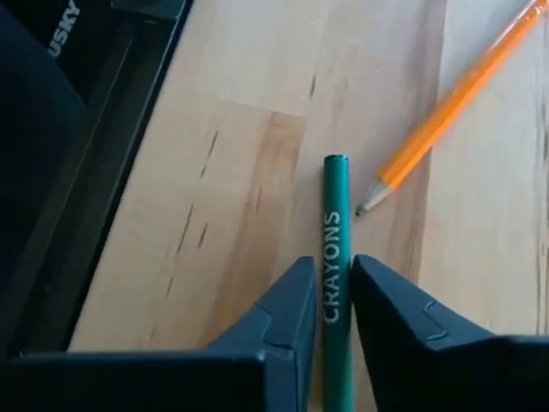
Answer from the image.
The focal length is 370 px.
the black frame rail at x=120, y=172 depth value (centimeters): 10.0
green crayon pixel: x=335, y=230
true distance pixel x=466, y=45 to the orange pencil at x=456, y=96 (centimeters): 2.2
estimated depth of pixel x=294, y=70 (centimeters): 10.7
